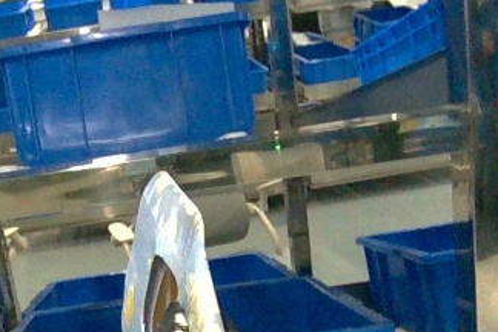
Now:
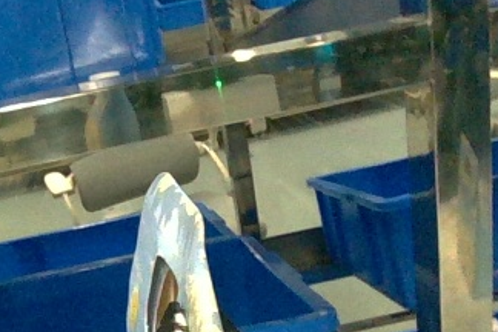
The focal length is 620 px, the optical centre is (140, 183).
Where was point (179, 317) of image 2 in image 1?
on the gripper
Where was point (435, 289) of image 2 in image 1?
[473, 302]
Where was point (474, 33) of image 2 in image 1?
out of view
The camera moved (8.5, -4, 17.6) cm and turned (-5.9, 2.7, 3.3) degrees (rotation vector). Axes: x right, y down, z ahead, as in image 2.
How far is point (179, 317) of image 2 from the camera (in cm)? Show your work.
In image 1: it moves with the camera, so can't triangulate
Depth: about 8.6 cm
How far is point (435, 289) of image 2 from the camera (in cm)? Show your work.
In image 1: (473, 302)
Lens distortion: small
With the camera's turn undone = (473, 302) rotated by (5.9, -2.7, -3.3) degrees = (437, 217)
Shift in y = 217 - 289 = -72 px
Pixels from centre = 217 - 183 = 34 px
Depth = (focal length * move down - pixels from centre * move ahead) / shift = (620 * (-4) - 34 * 17.6) / (-72) = (-2480 - 598.4) / (-72) = -3078.4 / (-72) = 42.8 cm
